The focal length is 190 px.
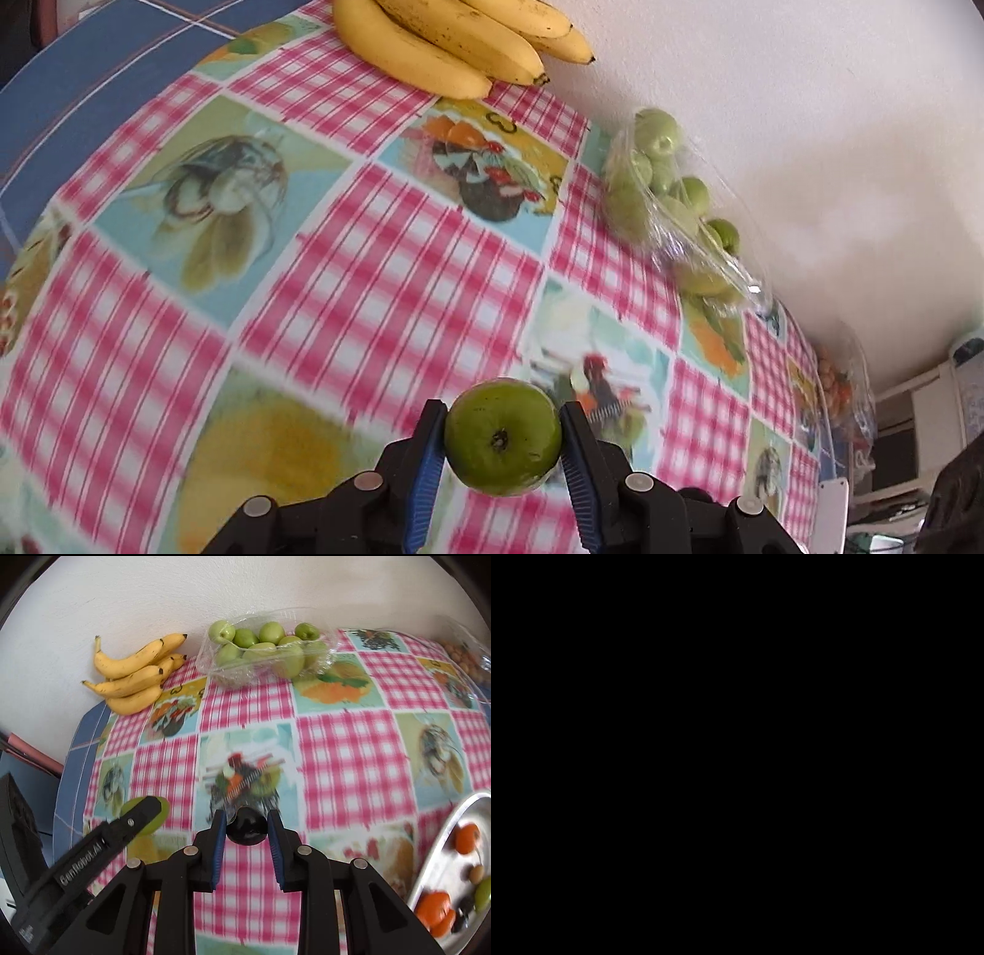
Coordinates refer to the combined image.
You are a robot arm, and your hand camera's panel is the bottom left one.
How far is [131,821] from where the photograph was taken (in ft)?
0.391

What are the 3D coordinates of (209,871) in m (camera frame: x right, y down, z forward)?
(-0.014, 0.042, 0.066)

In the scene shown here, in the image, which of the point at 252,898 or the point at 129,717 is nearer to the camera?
the point at 252,898

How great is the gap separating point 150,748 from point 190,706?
9.1 centimetres

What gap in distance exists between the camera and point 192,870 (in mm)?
67

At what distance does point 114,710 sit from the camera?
32.5 cm

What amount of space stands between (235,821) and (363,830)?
12.5 cm

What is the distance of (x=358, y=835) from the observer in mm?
147

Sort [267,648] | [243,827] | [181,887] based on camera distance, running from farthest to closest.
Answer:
[267,648], [243,827], [181,887]

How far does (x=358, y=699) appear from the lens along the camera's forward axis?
7.48 inches

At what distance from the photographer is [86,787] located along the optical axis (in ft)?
1.028

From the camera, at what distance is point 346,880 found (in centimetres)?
6.0

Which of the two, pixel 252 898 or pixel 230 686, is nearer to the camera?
pixel 252 898

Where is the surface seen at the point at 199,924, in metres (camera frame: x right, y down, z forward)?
(-0.052, 0.182, 0.157)

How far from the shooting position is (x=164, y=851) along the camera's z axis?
0.204 meters

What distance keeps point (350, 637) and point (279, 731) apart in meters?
0.239

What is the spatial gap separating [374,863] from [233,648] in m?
0.331
